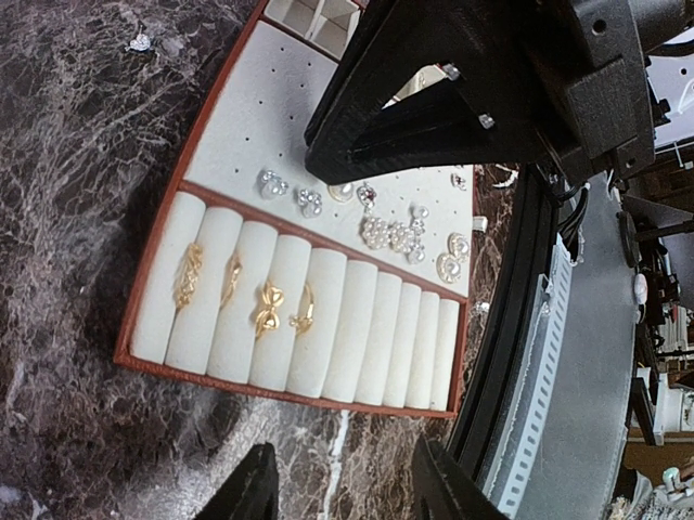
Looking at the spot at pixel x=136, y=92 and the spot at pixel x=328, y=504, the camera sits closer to the spot at pixel x=136, y=92.
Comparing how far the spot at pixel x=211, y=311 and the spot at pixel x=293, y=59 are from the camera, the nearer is the spot at pixel x=211, y=311.
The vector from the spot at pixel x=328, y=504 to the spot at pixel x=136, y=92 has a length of 0.20 meters.
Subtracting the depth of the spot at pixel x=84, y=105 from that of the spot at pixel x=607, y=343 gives 0.30 meters.
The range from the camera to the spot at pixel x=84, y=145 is 0.11 meters.
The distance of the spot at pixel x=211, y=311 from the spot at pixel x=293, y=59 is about 0.11 meters.
